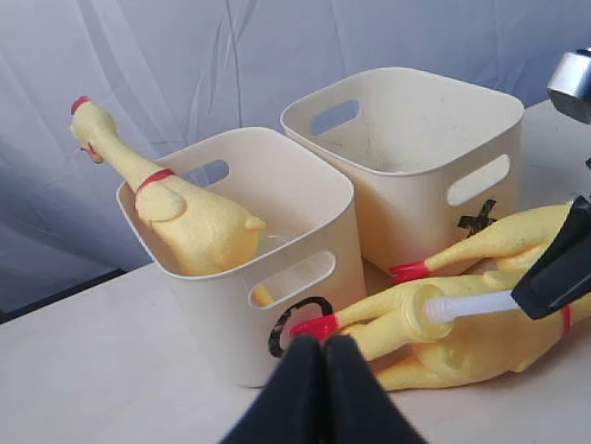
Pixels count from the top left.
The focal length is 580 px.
### What's farther from the viewpoint: the point at x=205, y=419 or the point at x=29, y=93?
the point at x=29, y=93

### What's the distance from my viewpoint to the point at x=129, y=278?
73.1 centimeters

### What is the true 3D distance from the point at x=129, y=278 to the point at x=29, y=93?
26.7 centimeters

### Depth check: is the point at x=216, y=156 in front of the point at x=515, y=68 from the camera's point of view?
yes

### The point at x=1, y=341 — depth?
68.9 centimeters

### The point at x=205, y=419 and the point at x=52, y=65: distance?
48.5 centimeters

### Next, the distance between the point at x=515, y=68 and the point at x=216, y=156.
56.3 centimeters

### From the camera, how far is the point at x=52, y=65?
74.6 centimeters

